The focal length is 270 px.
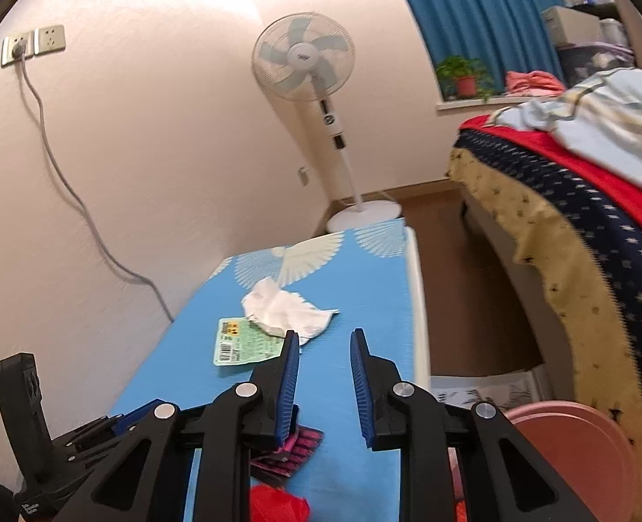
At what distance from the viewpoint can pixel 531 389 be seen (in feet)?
1.223

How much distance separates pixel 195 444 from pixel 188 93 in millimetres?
825

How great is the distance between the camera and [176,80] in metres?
0.550

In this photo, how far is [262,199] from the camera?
0.928m

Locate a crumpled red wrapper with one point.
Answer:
[275,519]

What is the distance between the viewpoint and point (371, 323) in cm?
33.3

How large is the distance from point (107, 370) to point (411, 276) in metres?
0.525

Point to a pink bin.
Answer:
(582, 461)

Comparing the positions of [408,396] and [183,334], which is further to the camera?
[183,334]

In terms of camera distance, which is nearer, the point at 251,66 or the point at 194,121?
the point at 194,121

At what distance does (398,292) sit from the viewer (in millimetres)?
358

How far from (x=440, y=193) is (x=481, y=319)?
0.958 m

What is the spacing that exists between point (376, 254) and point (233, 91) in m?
0.810

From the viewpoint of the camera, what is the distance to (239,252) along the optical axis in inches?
29.90

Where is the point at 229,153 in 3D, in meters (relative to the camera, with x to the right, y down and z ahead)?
(-0.284, -0.337, 0.769)

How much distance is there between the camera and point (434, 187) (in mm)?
1414

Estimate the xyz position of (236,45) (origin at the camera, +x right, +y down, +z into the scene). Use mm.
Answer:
(-354, -906, 839)

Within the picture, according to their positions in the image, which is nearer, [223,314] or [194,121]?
[223,314]

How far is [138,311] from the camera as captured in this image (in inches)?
16.68
